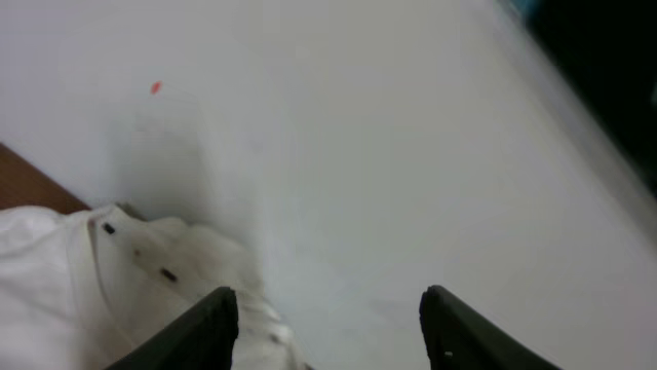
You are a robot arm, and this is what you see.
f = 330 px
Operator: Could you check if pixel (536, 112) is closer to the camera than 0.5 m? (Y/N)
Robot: Y
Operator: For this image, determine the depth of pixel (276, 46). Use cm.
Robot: Looks like 23.0 cm.
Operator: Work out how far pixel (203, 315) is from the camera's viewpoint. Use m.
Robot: 0.072 m, roughly.
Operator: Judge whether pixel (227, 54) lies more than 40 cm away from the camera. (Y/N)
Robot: N
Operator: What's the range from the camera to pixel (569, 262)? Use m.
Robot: I'd estimate 0.268 m.
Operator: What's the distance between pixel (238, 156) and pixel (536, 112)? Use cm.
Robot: Around 22.2 cm, point to point.
